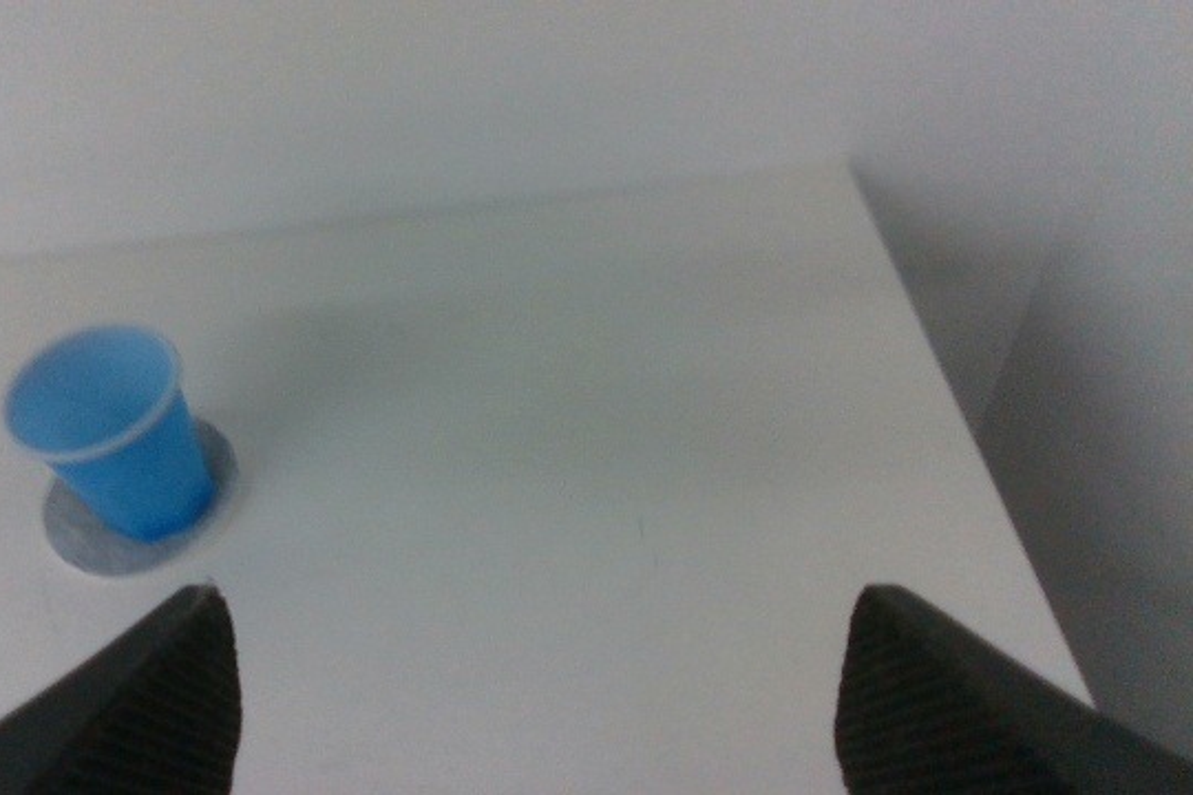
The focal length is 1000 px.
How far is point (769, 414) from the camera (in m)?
0.453
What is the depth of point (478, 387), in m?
0.485
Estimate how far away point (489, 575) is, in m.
0.414
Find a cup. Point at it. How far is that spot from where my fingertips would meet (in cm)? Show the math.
Where the fingertips would meet: at (533, 671), depth ≈ 11.9 cm
Cup: at (96, 405), depth ≈ 41.6 cm
Forward = object depth − fingertip depth = 41.6 − 11.9 = 29.7 cm
Right of the fingertips ≈ -16.3 cm
Down from the fingertips ≈ -3.1 cm
Distance = √(forward² + right² + down²) = √(29.7² + (-16.3)² + (-3.1)²) = 34.0 cm
